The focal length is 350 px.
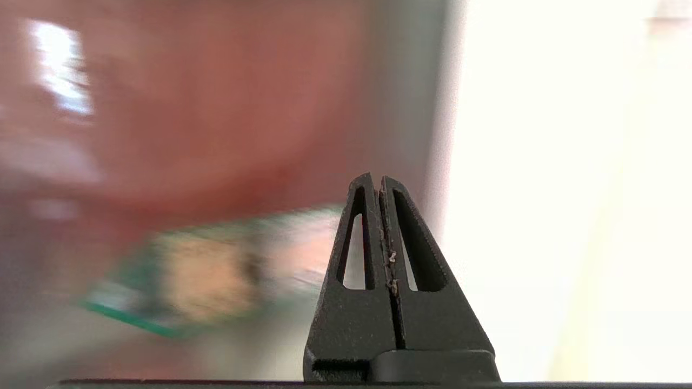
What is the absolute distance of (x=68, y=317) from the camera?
1.031ft

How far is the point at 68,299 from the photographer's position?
31.1cm

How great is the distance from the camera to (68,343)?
0.32 meters

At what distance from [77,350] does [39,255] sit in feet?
0.34

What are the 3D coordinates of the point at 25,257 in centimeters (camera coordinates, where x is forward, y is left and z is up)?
(28.6, 26.4, -5.3)

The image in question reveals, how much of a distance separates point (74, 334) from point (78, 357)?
3.1 cm

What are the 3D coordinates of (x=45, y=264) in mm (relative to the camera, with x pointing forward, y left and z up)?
(295, 256, -60)

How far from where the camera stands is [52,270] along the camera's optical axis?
298 mm

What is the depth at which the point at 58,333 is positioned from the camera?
1.033 ft

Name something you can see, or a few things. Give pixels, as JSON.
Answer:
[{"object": "blurred sticker", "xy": [205, 275]}]

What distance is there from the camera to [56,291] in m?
0.30

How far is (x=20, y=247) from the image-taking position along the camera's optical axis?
28.1 centimetres

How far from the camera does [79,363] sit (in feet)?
1.10
